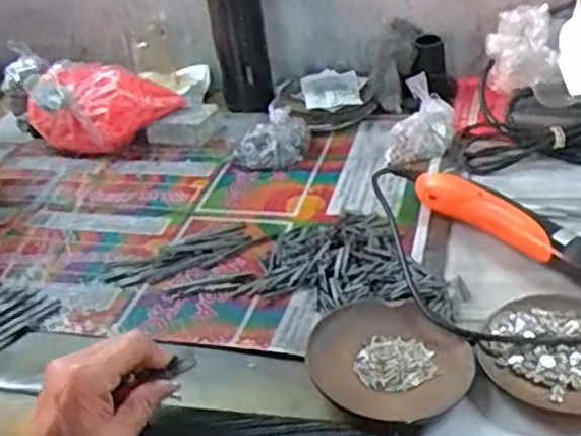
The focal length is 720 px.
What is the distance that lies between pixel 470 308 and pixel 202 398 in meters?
0.221

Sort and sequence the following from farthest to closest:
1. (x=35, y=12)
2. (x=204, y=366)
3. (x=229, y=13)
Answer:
(x=35, y=12) → (x=229, y=13) → (x=204, y=366)

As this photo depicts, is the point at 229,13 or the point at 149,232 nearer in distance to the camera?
the point at 149,232

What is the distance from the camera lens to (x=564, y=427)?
0.459m

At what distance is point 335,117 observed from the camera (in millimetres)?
841

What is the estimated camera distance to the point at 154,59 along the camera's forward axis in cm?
96.1

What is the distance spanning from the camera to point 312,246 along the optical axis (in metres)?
0.633

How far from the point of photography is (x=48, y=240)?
0.711 metres

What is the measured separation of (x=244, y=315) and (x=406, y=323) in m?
0.133

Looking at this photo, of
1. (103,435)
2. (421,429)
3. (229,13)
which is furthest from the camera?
(229,13)

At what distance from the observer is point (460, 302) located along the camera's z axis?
0.573 m

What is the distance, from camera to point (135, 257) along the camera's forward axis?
668 mm

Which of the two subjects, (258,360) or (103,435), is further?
(258,360)

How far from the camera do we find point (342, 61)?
3.089ft

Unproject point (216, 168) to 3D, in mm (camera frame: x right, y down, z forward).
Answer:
(-82, -55, 796)

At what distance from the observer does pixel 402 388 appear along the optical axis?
493 mm

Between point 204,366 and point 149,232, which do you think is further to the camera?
point 149,232

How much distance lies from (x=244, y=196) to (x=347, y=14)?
0.300 m

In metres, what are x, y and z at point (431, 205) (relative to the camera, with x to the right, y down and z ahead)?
(0.133, -0.012, 0.673)

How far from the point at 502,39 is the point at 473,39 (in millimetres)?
94

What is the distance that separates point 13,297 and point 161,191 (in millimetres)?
199

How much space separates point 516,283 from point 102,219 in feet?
1.339

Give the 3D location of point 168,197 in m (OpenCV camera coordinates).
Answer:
(-0.128, -0.022, 0.753)
